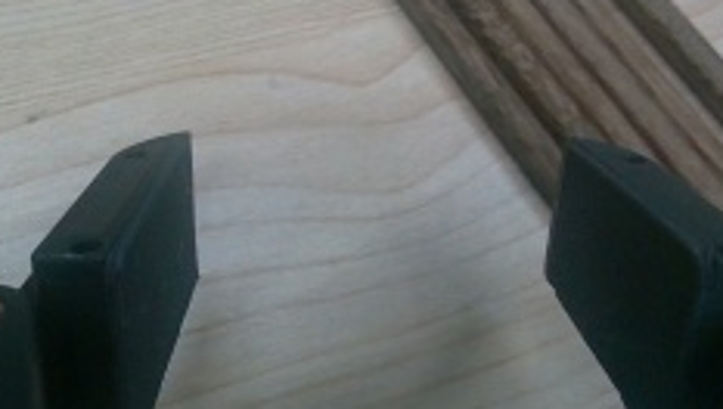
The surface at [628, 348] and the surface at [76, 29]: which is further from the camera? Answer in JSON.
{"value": "surface at [76, 29]"}
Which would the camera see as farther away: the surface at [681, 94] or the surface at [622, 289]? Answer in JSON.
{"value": "surface at [681, 94]"}
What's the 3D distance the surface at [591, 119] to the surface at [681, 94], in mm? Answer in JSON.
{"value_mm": 23}
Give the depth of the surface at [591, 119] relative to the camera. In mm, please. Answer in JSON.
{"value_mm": 136}
